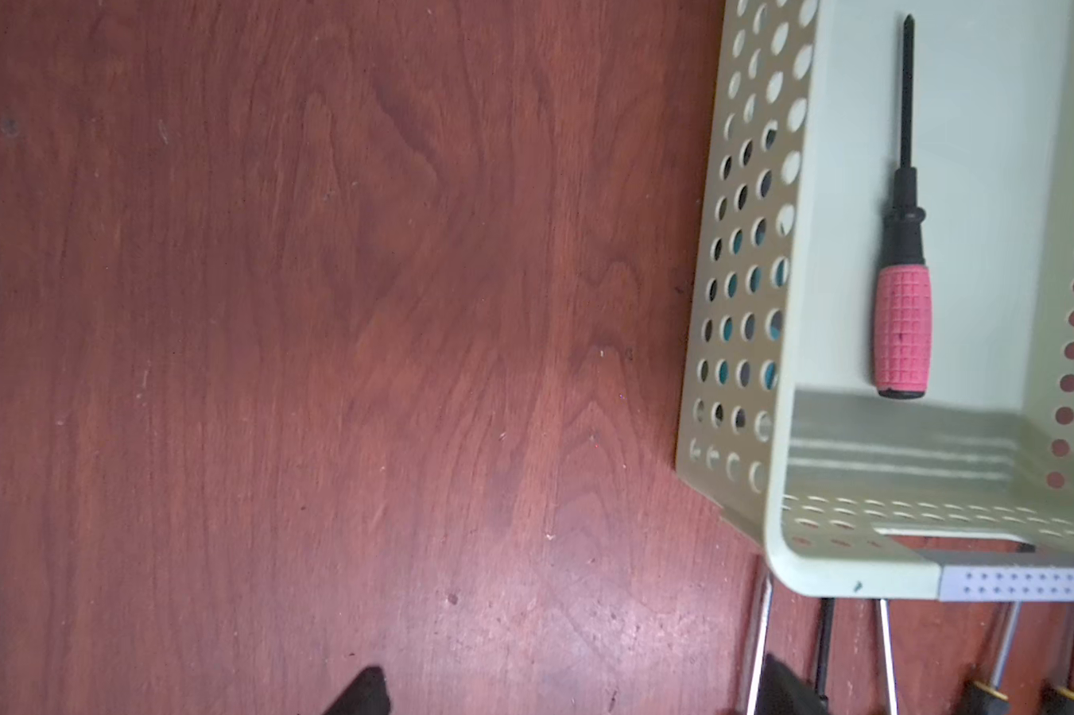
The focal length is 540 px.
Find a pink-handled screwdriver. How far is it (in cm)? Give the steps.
Pixel: (904, 296)
Edge pixels: (900, 399), (913, 20)
Apparent size = √((913 − 900)² + (399 − 20)²) = 379 px
Actual size ≈ 16.1 cm
Distance from the camera = focal length × actual size ÷ apparent size = 540 × 16.1 ÷ 379 = 22.9 cm
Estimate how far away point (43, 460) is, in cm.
17.7
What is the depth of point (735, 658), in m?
0.24
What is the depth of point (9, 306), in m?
0.17
